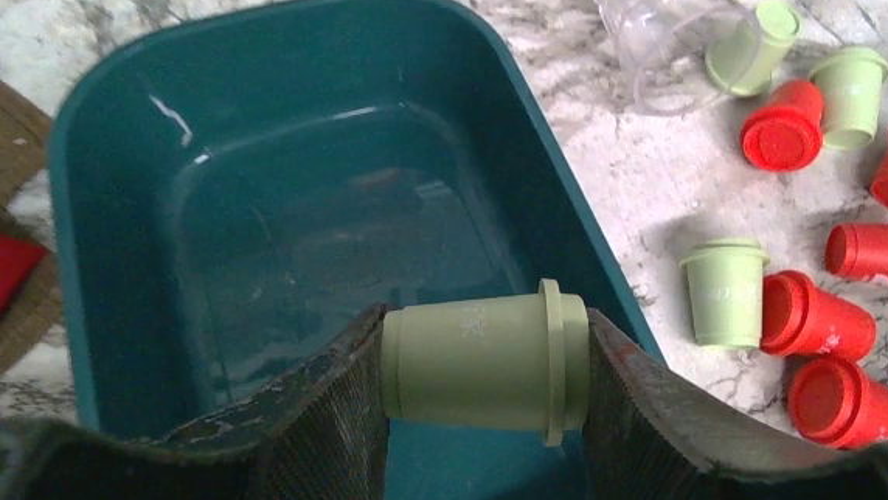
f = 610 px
the red pod at (804, 320) fingertip range (centimeters): 15.3
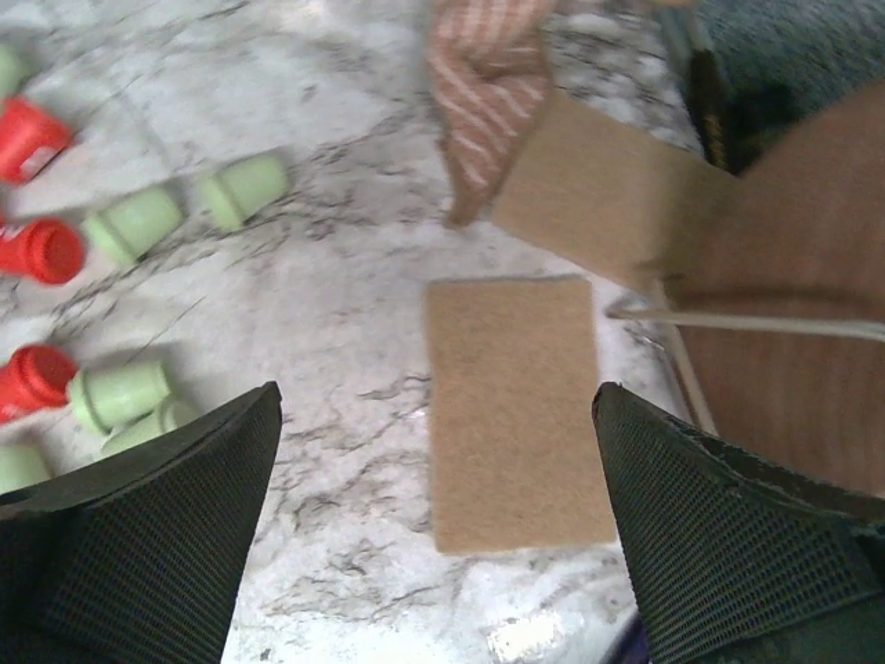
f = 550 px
the red pod at (35, 379) fingertip range (centimeters): 22.9
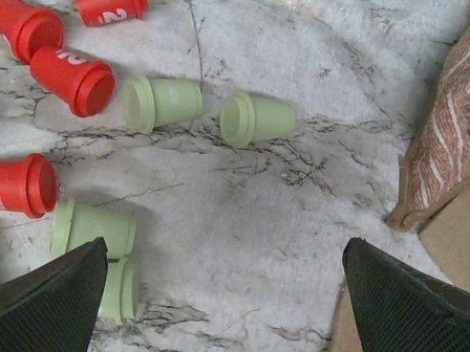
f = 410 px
the red pod at (27, 26) fingertip range (centimeters): 18.6
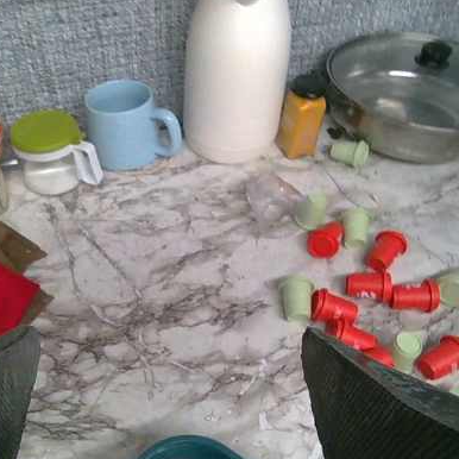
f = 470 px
the red pod at (452, 354) fingertip range (centimeters): 39.2
